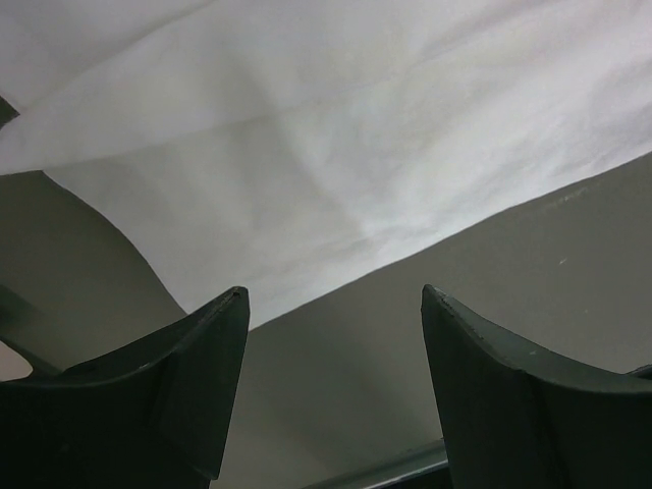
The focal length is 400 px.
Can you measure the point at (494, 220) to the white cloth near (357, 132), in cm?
8.2 cm
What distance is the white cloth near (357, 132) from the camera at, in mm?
154 mm
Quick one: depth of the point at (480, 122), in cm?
15.5 cm
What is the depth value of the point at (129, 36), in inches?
5.0 in
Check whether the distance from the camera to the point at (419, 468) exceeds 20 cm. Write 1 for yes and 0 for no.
1
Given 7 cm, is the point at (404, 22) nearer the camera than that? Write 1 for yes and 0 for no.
0
